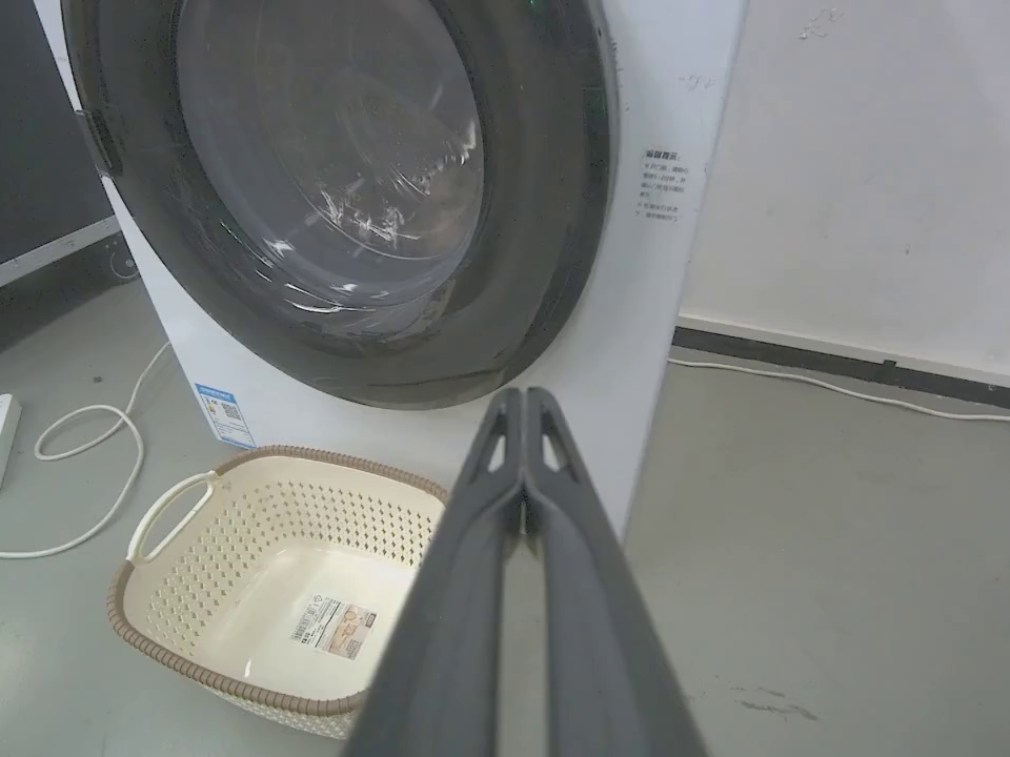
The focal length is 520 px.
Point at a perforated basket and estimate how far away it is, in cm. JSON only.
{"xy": [259, 597], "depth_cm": 60.2}
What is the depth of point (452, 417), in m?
0.561
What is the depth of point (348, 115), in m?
0.446
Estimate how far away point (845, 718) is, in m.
0.507
